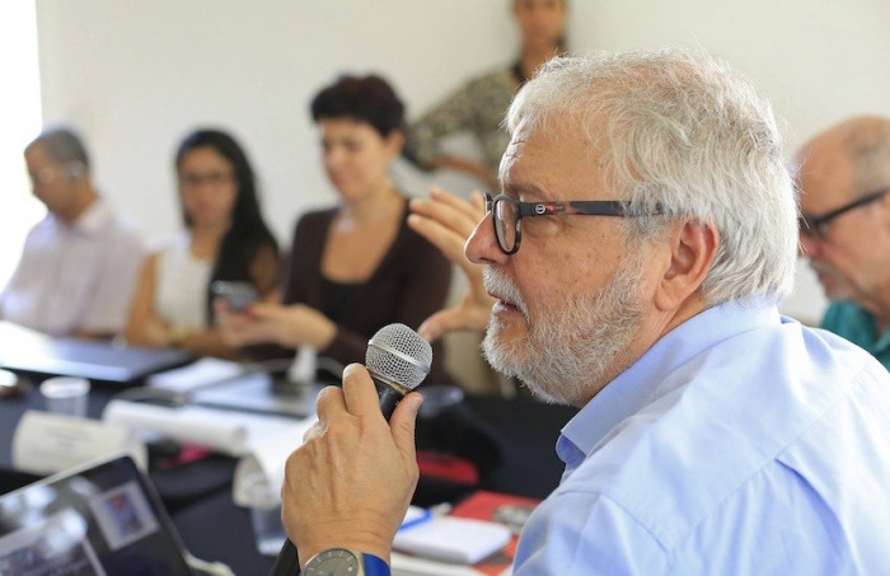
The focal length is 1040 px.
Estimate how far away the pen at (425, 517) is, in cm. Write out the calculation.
Opposite edges: (398, 527), (451, 505)
Actual span across the line of sight ≈ 8.8 cm
Span in the image = √((451 − 398)² + (527 − 505)²) = 57 px
Depth = focal length × actual span / span in the image = 1040 × 8.8 / 57 = 160.6 cm
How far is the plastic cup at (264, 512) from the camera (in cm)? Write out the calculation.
Opposite edges: (248, 469), (279, 552)
Actual span across the line of sight ≈ 14.4 cm
Span in the image = √((279 − 248)² + (552 − 469)²) = 89 px
Depth = focal length × actual span / span in the image = 1040 × 14.4 / 89 = 168.3 cm
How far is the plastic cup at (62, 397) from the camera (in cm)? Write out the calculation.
Opposite edges: (40, 390), (89, 390)
Actual span across the line of sight ≈ 10.9 cm
Span in the image = 89 − 40 = 49 px
Depth = focal length × actual span / span in the image = 1040 × 10.9 / 49 = 231.3 cm
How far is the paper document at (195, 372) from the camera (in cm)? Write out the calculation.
Opposite edges: (150, 386), (236, 362)
Actual span across the line of sight ≈ 23.3 cm
Span in the image = √((236 − 150)² + (386 − 362)²) = 89 px
Depth = focal length × actual span / span in the image = 1040 × 23.3 / 89 = 272.3 cm
